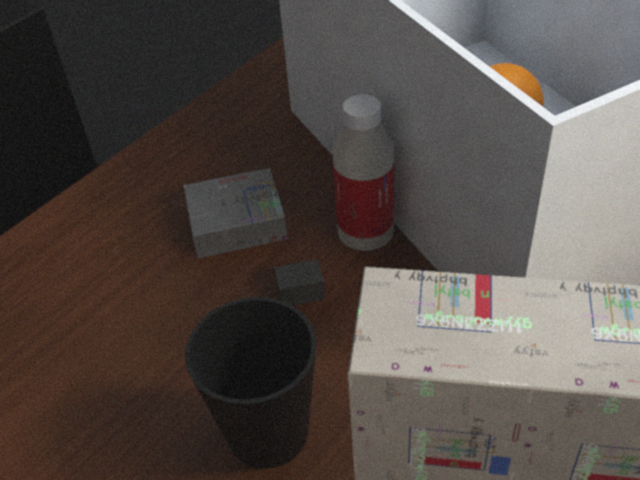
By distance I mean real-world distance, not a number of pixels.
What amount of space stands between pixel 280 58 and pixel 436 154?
0.389 meters

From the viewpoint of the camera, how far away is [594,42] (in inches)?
30.16

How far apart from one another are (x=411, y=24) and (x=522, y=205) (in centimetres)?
15.3

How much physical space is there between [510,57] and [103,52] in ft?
6.903

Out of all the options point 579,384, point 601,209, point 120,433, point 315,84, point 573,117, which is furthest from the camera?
point 315,84

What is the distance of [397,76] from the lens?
609 millimetres

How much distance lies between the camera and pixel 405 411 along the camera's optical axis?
0.325 metres

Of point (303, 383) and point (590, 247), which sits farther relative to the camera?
point (590, 247)

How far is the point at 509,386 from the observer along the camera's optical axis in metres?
0.303

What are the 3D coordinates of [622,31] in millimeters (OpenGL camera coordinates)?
(280, 193, -728)

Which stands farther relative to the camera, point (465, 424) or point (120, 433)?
point (120, 433)

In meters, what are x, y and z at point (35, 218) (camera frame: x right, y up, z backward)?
(-0.275, 0.021, -0.761)

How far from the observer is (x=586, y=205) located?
53.5 centimetres

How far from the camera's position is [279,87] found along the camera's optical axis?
89.1 centimetres

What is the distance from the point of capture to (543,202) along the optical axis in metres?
0.506

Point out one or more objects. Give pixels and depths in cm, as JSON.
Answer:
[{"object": "box", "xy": [235, 212], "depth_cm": 70.6}, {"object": "bottle", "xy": [364, 176], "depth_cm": 64.2}]

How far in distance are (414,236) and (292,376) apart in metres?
0.193

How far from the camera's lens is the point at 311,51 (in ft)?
2.440
